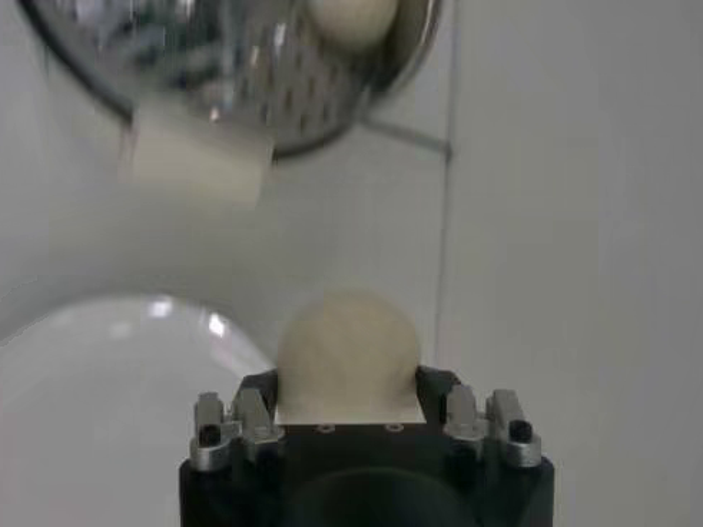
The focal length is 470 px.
[request] Looking at this photo, what's the depth of point 450,188? Answer in a sentence.
[reply] It's 634mm away.
[request] how far away is point 454,202 from the camera in this shot
Tell me briefly.
[reply] 626mm from the camera.
[request] Distance between point 450,188 and point 675,347 please
Answer in a sentence.
[reply] That's roughly 515mm.
[request] closest to cam between point 99,209 and point 669,289? Answer in a sentence.
[reply] The nearer one is point 99,209.
[request] What's the depth to point 139,186? Answer in a sentence.
[reply] Its depth is about 448mm.
[request] Find the real distance, not the image one, between point 99,209 and point 454,202. Answer in a sentence.
[reply] That's roughly 420mm.
[request] quick check: point 675,347 or point 112,367 closer to cam? Answer in a sentence.
[reply] Pretty sure it's point 112,367.
[request] For the log: distance between point 669,289 and point 112,367? Tell me briefly.
[reply] Looks like 853mm.
